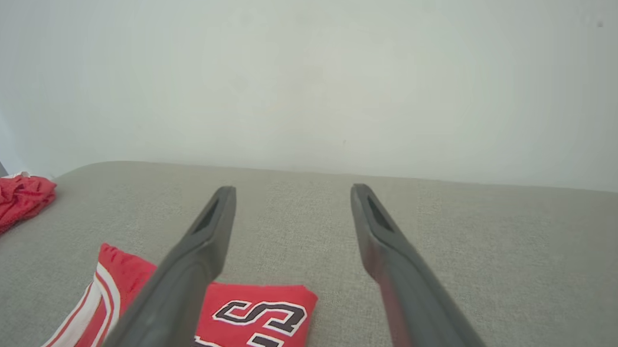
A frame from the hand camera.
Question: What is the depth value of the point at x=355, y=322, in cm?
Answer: Somewhere near 23.4 cm.

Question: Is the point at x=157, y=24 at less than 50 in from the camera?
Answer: Yep

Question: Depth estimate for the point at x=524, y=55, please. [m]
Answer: About 0.448 m from the camera.

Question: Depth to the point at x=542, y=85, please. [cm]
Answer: I'd say 45.9 cm.

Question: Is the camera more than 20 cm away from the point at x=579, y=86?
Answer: Yep

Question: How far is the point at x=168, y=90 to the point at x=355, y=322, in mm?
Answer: ~637 mm

